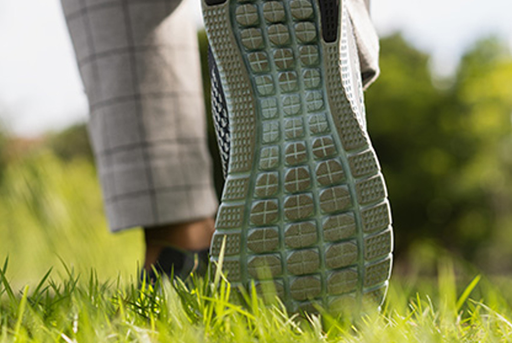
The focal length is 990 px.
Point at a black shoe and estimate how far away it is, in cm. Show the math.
Location: (177, 264)
Edge pixels: (141, 273), (208, 258)
Size in the image = sqrt((208 - 141)^2 + (273 - 258)^2) = 69 px
Real size: about 7.1 cm
Depth = focal length * real size / size in the image = 990 * 7.1 / 69 = 101.9 cm
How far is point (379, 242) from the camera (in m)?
0.83
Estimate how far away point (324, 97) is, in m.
0.82
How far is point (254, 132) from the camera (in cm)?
82.8
